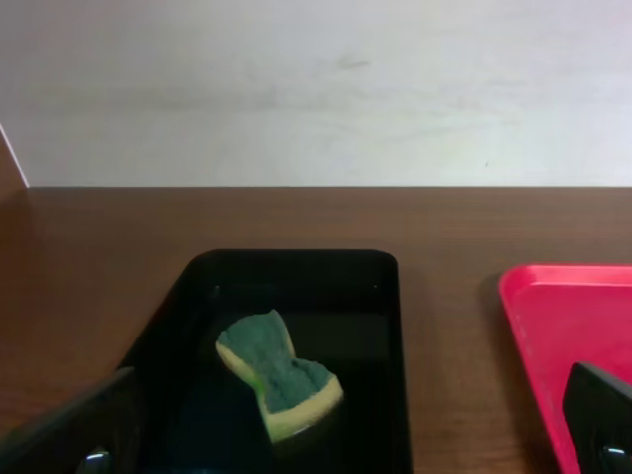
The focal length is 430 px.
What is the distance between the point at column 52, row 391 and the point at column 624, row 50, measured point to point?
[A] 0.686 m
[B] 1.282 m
A
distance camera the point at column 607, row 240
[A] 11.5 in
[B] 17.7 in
B
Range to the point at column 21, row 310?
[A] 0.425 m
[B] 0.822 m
A
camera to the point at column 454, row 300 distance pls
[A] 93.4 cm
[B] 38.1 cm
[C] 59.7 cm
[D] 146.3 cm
B
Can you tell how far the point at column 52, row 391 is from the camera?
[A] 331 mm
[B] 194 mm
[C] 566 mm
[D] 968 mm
A
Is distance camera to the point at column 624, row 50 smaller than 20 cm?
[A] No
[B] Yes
A
